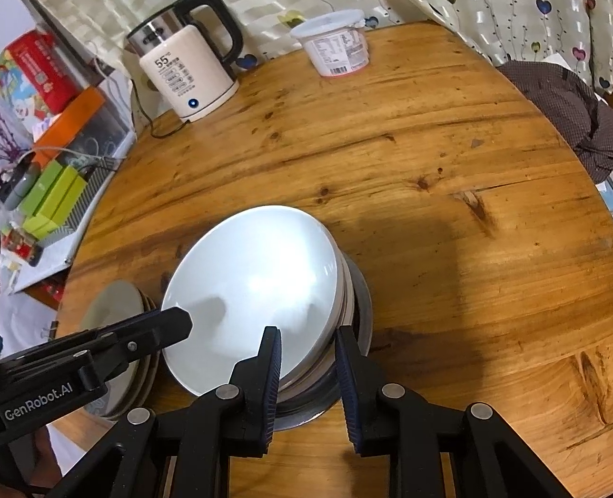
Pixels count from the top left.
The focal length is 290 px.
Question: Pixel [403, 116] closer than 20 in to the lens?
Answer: yes

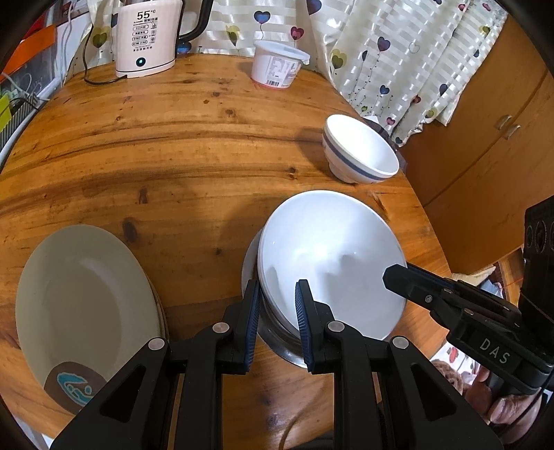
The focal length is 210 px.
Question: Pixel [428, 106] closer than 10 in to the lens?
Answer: no

